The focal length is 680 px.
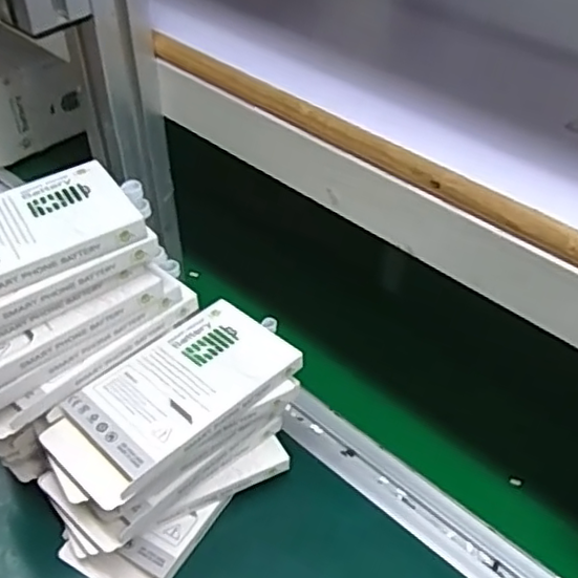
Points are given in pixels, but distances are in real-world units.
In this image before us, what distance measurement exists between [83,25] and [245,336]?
203 millimetres

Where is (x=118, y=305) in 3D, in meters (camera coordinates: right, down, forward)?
(-0.102, 0.013, 0.401)

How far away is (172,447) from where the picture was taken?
14.65 inches

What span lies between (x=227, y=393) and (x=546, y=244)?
190 mm

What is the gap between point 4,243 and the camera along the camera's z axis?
373mm

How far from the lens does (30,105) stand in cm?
71.8

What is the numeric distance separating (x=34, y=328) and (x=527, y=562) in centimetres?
34.4

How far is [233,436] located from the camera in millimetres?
420

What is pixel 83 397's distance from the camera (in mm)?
396

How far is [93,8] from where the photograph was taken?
1.340 feet

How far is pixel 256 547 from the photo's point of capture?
431mm

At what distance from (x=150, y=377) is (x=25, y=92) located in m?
0.42

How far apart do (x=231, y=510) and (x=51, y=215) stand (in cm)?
22.2

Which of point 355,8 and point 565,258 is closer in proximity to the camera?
point 565,258

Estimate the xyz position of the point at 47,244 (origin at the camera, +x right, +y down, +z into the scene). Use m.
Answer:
(-0.135, -0.022, 0.380)

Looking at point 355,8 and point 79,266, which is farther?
point 355,8

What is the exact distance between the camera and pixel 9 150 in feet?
2.39

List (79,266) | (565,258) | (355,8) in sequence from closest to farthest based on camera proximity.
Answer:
1. (565,258)
2. (79,266)
3. (355,8)

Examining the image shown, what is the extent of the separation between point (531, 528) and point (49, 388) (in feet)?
1.08

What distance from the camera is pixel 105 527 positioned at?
1.260 ft

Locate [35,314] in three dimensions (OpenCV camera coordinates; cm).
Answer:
(-14.3, 1.6, 37.7)

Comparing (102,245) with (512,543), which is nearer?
(102,245)

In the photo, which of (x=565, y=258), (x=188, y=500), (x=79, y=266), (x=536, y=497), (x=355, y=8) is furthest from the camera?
(x=355, y=8)
